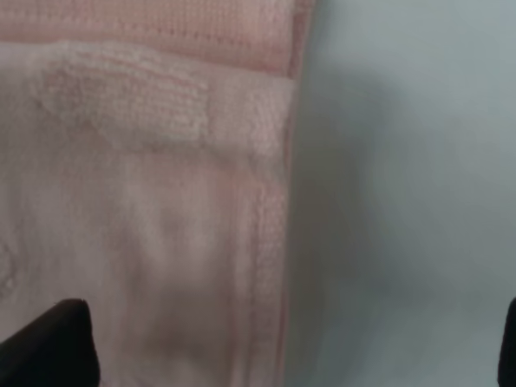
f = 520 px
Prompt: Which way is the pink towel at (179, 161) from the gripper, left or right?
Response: Left

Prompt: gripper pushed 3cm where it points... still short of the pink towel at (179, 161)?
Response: No

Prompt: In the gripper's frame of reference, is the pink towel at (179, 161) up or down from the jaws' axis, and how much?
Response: Up 3.1cm

